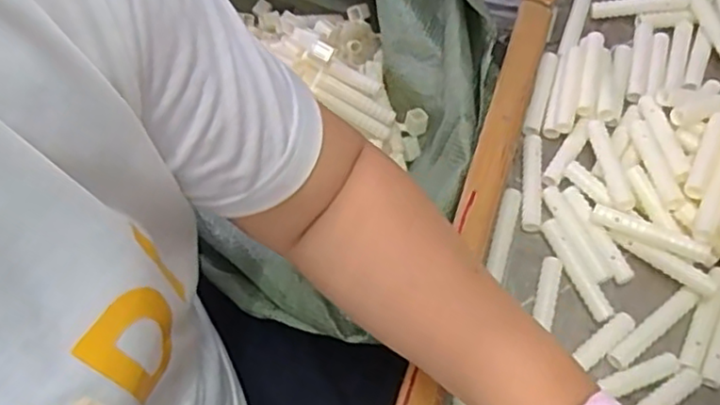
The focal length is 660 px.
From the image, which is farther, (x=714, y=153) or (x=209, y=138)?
(x=714, y=153)

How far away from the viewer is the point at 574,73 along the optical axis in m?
0.542

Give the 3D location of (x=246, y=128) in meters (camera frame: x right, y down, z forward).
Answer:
(-0.053, -0.035, 0.309)

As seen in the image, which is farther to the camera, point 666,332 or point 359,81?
point 359,81

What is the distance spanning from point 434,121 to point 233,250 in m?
0.265

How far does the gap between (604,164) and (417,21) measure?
254 millimetres

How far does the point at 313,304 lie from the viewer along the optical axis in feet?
1.506

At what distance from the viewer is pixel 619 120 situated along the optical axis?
52.6cm

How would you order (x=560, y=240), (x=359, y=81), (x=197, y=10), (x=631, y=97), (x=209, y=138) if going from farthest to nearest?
(x=359, y=81), (x=631, y=97), (x=560, y=240), (x=209, y=138), (x=197, y=10)

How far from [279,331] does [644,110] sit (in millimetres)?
330

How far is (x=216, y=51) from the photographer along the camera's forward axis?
0.921 ft

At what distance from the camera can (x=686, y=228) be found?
462mm

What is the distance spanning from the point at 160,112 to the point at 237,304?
268 millimetres

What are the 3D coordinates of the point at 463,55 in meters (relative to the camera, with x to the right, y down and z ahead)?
(0.089, -0.127, 0.566)

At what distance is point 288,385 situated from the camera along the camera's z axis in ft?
1.633

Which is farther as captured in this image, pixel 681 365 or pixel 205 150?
pixel 681 365

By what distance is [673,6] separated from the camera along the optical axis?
1.878ft

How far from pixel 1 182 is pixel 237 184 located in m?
0.124

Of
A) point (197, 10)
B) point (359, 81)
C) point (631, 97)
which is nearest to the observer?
point (197, 10)

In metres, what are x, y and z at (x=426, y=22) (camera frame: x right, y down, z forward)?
(0.066, -0.179, 0.652)

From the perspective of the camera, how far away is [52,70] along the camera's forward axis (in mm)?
219

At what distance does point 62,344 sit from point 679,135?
0.449 m

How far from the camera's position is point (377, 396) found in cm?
50.7
